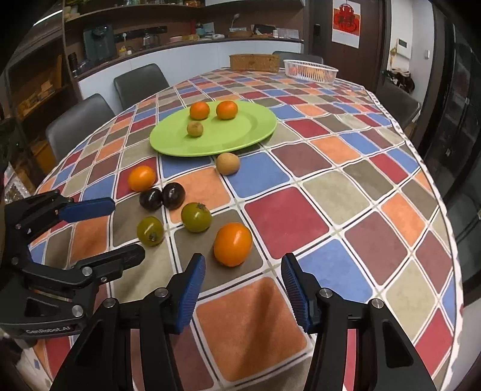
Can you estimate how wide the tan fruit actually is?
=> About 1.1 inches across.
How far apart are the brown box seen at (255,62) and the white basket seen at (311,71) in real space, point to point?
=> Somewhere around 11.9 inches.
